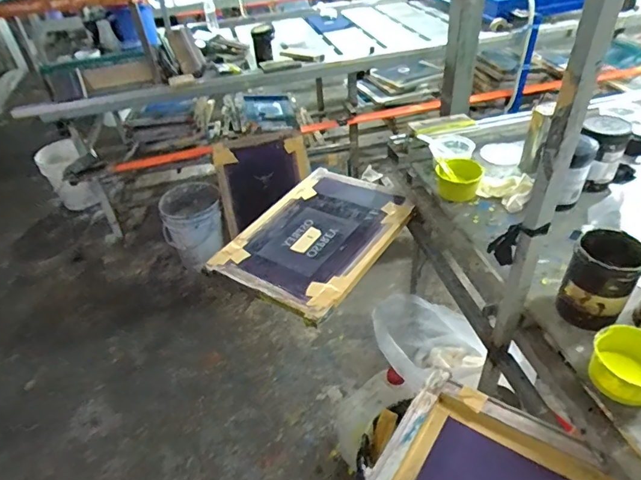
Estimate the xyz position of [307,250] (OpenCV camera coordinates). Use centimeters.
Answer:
(-3.7, 3.1, 126.6)

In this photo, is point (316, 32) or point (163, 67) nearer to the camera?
point (163, 67)

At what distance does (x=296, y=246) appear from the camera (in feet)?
4.227

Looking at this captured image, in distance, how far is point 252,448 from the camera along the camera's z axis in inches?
63.83

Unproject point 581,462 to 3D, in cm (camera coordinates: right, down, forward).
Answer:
(44.7, 38.2, 76.8)

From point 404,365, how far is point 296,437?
53.7 centimetres

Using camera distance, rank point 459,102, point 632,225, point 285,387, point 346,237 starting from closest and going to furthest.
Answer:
point 632,225
point 346,237
point 285,387
point 459,102

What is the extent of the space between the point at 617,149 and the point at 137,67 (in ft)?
7.280

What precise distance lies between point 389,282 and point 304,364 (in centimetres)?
59.8

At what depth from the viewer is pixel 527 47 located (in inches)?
85.64

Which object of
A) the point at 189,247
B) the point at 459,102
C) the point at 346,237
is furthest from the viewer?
the point at 189,247

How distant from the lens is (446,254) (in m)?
1.142

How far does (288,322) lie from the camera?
2063 millimetres

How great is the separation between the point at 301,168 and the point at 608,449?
1.749 metres

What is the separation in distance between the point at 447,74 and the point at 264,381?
1.582m

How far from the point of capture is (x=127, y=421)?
1.761m

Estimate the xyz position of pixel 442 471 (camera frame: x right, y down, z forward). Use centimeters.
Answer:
(22.0, 41.9, 80.8)

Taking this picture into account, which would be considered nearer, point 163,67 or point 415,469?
point 415,469

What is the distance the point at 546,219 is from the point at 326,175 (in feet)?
2.987

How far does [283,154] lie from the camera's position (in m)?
2.124

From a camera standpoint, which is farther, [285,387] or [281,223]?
[285,387]

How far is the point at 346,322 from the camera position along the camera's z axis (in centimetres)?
206.7

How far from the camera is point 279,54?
2.116m
